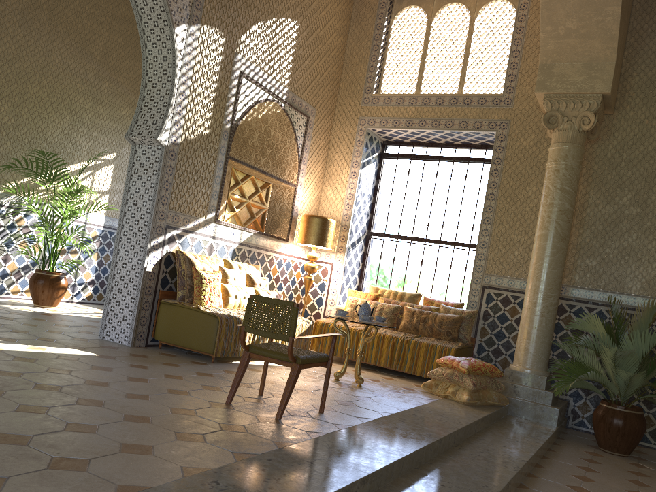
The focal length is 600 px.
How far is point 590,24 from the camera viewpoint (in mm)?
10036

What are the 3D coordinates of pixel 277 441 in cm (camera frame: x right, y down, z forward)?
(-44, 173, 524)

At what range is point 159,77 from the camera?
9419mm

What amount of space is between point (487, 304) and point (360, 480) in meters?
7.63

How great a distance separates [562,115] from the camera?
34.7 ft

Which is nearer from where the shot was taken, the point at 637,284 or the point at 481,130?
the point at 637,284

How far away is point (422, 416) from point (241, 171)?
19.6 ft

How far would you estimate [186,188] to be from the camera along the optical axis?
976 centimetres

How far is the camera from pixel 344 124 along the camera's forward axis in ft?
44.7

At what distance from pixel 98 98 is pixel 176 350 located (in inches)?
296

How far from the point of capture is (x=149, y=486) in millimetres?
3700

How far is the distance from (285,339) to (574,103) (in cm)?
714

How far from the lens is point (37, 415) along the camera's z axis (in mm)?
4770

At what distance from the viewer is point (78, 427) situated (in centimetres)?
466

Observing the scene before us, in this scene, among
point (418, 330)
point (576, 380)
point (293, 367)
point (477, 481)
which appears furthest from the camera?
point (418, 330)

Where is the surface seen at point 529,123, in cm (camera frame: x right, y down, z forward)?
(387, -234, 1177)

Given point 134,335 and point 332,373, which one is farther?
point 332,373

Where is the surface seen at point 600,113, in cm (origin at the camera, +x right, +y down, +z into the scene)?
(470, -227, 1060)

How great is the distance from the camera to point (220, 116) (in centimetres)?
1033

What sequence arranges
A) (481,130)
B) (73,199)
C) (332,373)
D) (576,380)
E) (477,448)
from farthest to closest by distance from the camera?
1. (73,199)
2. (481,130)
3. (332,373)
4. (576,380)
5. (477,448)

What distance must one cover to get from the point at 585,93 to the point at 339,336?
605 centimetres

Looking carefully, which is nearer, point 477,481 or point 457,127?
point 477,481

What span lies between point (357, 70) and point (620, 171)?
19.4 feet
